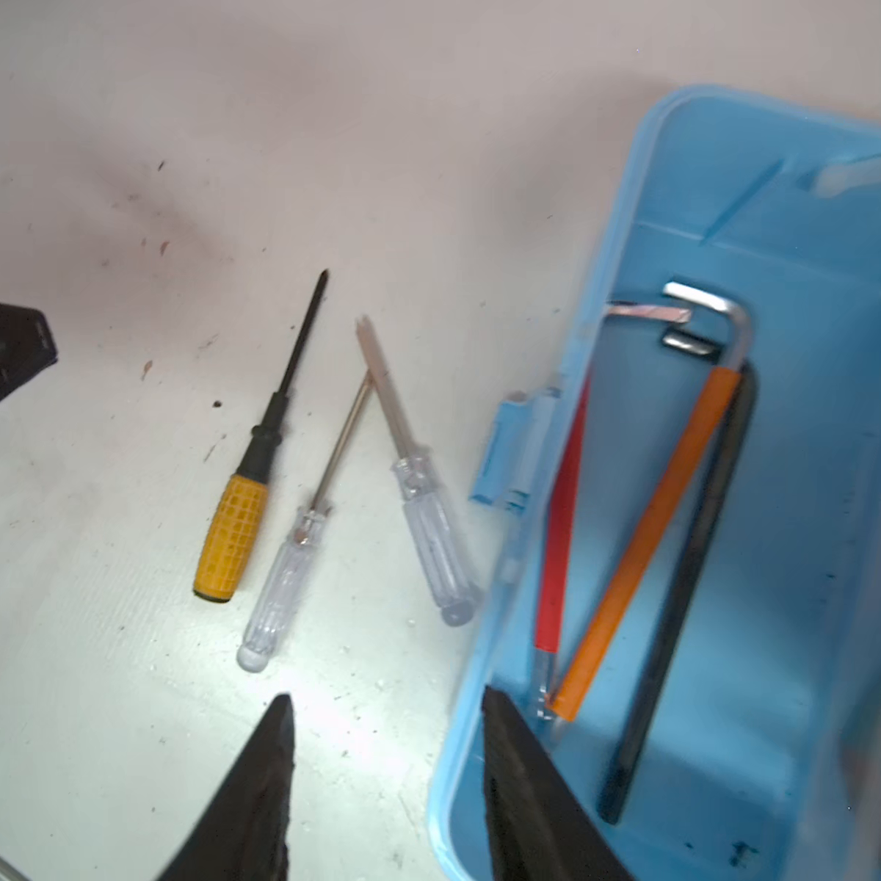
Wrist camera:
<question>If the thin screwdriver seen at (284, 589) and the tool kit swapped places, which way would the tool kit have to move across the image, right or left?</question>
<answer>left</answer>
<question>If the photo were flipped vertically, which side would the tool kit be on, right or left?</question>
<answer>right</answer>
